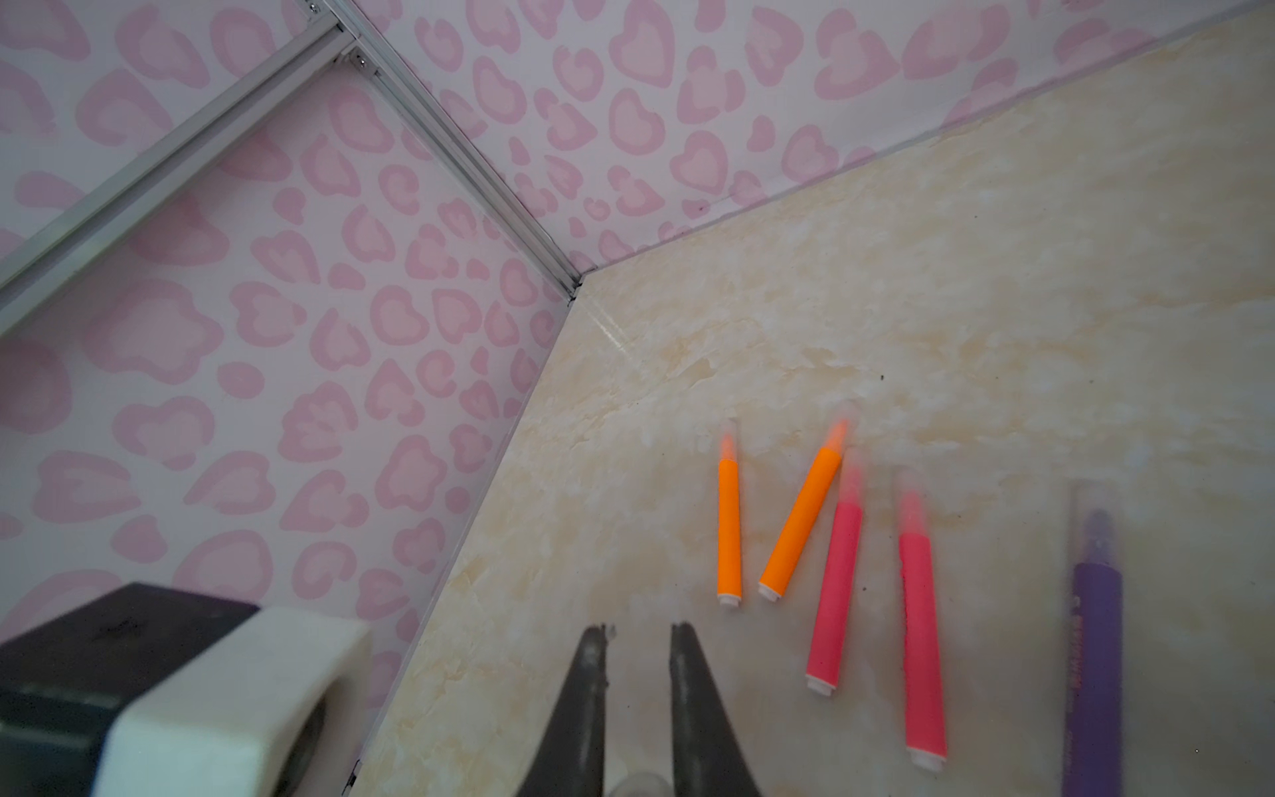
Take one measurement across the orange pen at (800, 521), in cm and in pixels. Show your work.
Real size ~ 14.0 cm
Edge pixels: (767, 598), (852, 402)
Size in the image = sqrt((852 - 767)**2 + (598 - 402)**2) = 214 px
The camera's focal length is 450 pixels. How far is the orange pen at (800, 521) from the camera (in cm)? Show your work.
Distance = focal length * real size / size in the image = 450 * 14.0 / 214 = 29.4 cm
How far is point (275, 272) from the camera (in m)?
0.47
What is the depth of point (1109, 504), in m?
0.21
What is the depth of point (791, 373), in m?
0.36
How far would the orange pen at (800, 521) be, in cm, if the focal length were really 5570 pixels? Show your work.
Distance = focal length * real size / size in the image = 5570 * 14.0 / 214 = 364.4 cm
